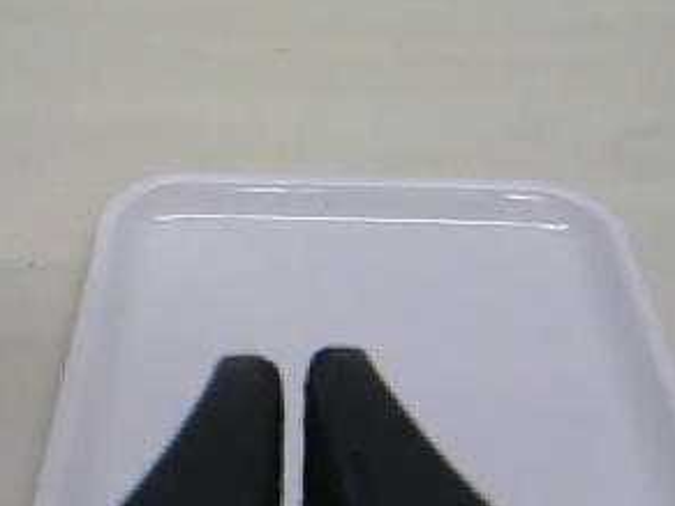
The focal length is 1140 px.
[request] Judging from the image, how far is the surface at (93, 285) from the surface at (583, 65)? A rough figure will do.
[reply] ~0.28 meters
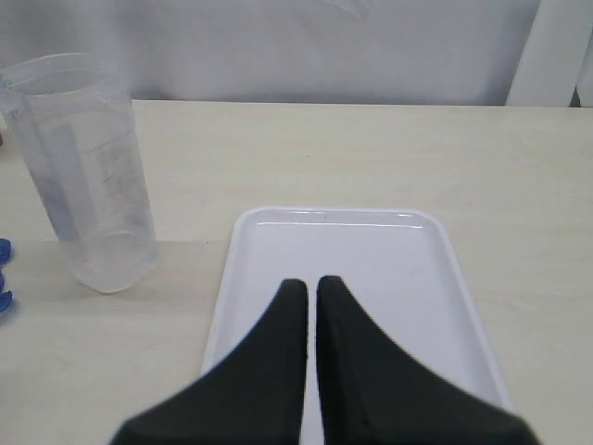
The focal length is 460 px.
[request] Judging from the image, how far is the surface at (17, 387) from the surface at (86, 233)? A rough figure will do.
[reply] ~0.11 meters
